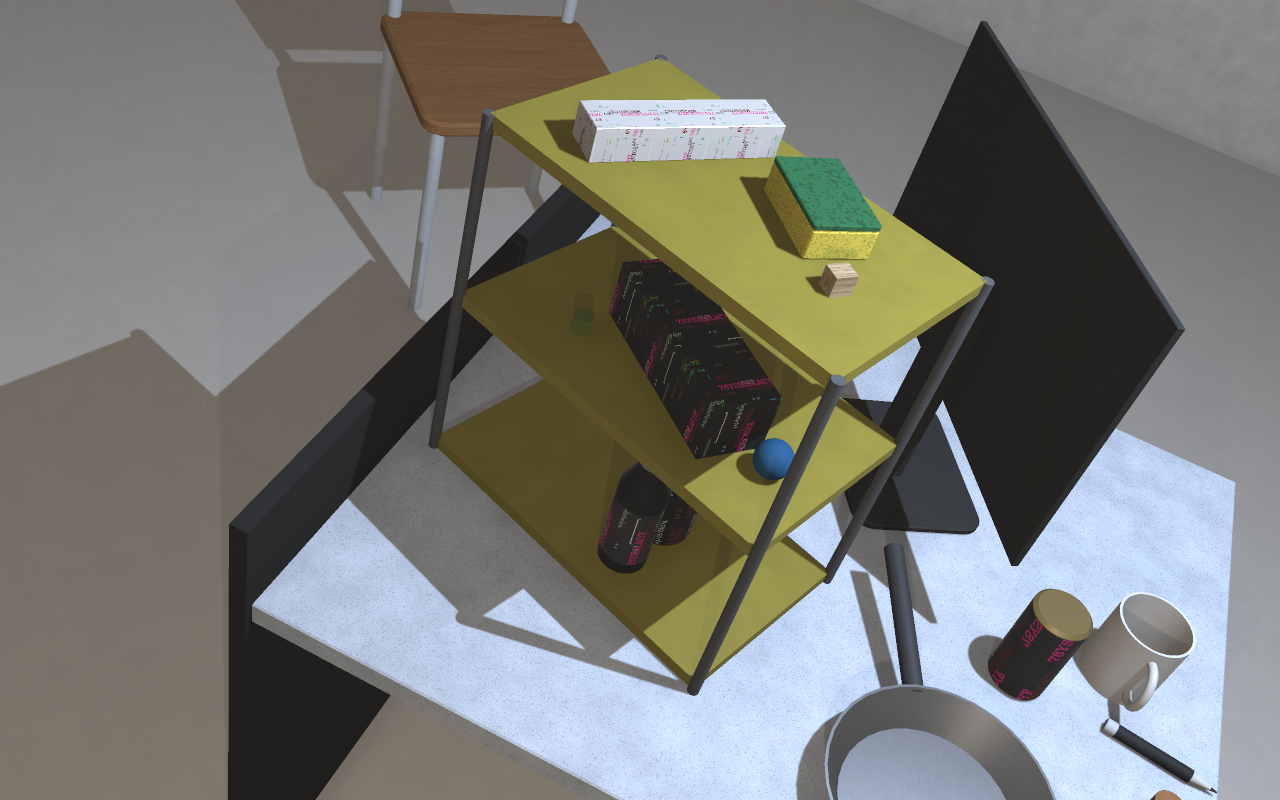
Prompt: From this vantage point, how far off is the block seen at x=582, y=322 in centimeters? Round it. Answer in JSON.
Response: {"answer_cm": 125}

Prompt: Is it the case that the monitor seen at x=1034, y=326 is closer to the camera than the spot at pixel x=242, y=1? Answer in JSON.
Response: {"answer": true}

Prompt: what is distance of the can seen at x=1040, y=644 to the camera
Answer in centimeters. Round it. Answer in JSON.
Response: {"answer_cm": 128}

